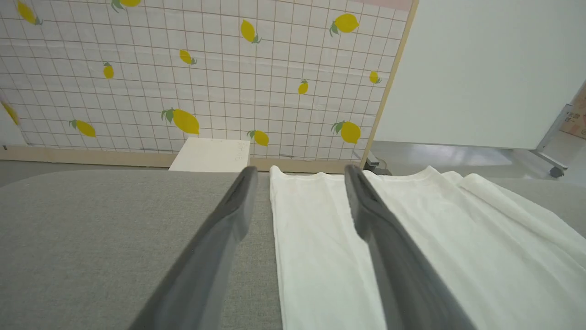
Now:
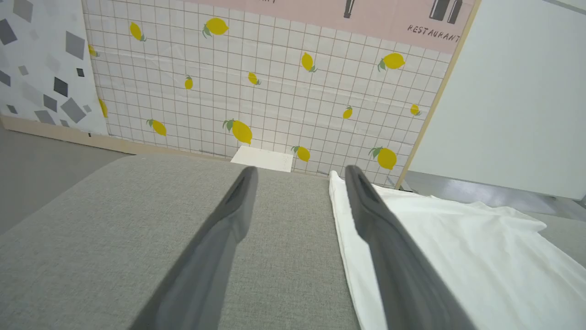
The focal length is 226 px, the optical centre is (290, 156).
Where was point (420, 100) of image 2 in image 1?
[378, 66]
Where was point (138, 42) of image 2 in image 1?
[33, 26]
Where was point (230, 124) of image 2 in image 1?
[171, 114]
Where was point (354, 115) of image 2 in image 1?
[310, 89]
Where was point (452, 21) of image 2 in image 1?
out of view
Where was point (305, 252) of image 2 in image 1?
[233, 306]
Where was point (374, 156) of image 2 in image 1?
[337, 131]
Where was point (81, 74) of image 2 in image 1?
out of view
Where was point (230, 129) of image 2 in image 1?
[171, 120]
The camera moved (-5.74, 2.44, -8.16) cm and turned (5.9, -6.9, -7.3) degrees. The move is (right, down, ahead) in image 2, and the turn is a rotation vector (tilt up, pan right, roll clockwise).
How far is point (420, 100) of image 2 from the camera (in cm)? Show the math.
Same point in image 1: (378, 66)
Lens distortion: small
With the camera's turn undone = (378, 66) rotated by (-5.9, 6.9, 7.3) degrees = (417, 101)
Shift in x = 417 - 420 = -3 px, too small to triangulate
Depth by eye ≈ 80.2 cm
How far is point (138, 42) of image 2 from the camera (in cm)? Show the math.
Same point in image 1: (33, 26)
Lens distortion: too large to triangulate
Depth by eye ≈ 78.2 cm
